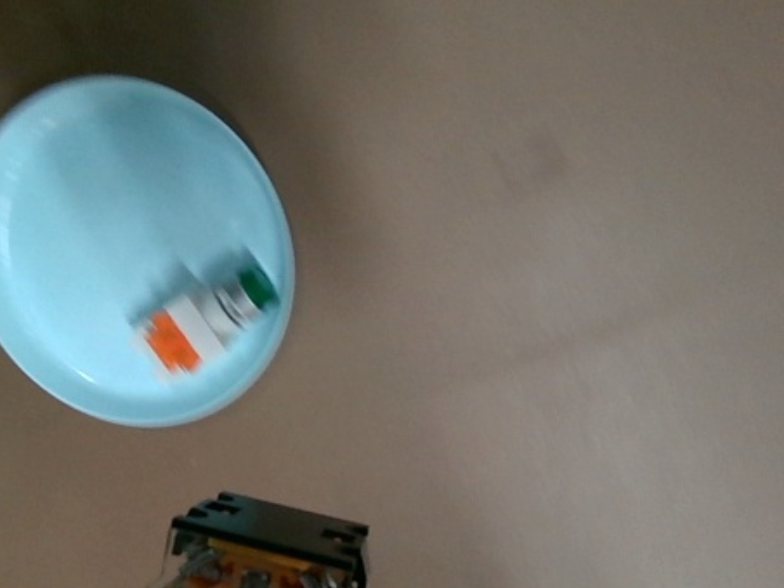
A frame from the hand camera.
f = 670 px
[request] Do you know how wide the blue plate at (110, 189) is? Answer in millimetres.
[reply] 190 millimetres
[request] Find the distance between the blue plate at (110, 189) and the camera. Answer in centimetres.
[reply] 36.2 centimetres
